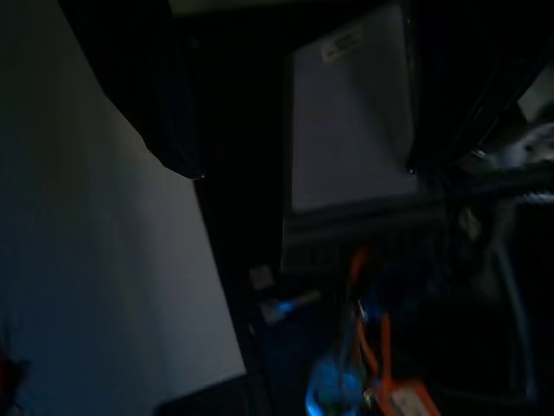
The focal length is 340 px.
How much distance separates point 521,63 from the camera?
62mm

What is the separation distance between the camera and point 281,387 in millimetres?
885

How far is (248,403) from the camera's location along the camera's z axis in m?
0.872

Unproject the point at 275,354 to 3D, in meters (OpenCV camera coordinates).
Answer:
(-0.003, 0.360, 0.880)

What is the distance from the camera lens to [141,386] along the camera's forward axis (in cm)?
85.7

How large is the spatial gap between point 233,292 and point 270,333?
0.465ft

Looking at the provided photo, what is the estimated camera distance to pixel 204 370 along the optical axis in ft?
2.824

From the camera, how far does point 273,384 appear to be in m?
0.883

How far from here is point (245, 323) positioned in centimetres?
90.1

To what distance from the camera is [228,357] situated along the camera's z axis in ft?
2.845

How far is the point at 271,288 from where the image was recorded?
3.019ft

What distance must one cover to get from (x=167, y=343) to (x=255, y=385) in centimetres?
24.9

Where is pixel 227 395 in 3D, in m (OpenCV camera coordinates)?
(-0.126, 0.459, 0.869)

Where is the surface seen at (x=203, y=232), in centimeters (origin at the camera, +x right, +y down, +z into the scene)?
(-19.7, 4.9, 92.9)
